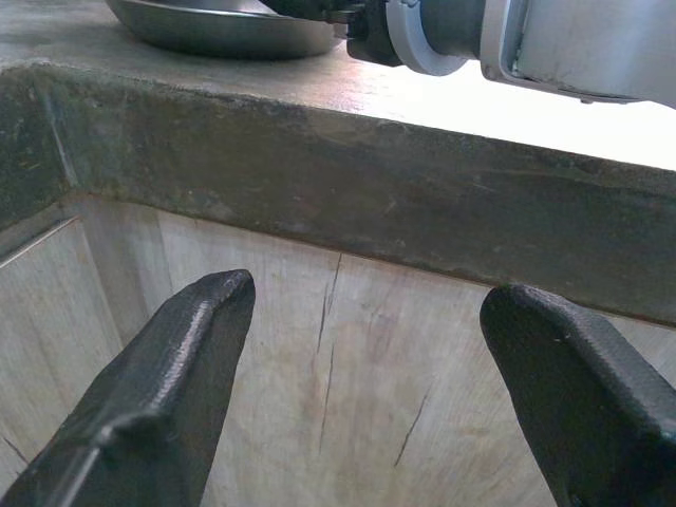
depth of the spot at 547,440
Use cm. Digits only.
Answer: 7.6
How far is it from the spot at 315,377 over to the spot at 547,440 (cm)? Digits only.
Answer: 29.5
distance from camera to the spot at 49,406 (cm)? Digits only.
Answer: 30.0
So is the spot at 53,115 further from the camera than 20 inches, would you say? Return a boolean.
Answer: False
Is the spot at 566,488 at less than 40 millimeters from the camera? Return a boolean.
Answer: False
